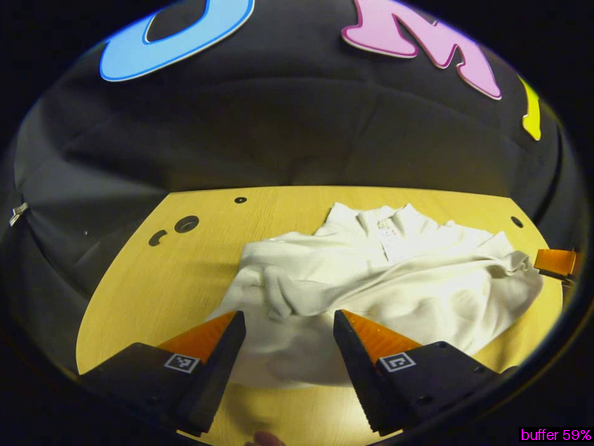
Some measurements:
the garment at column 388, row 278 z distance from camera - 201 millimetres
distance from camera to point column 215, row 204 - 401 millimetres
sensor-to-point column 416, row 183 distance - 396 millimetres
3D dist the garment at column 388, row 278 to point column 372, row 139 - 269 millimetres
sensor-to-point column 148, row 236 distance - 324 millimetres
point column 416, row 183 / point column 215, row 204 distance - 460 millimetres
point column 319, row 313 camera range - 173 millimetres
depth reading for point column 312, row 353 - 139 millimetres
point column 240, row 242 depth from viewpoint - 305 millimetres
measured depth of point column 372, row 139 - 311 millimetres
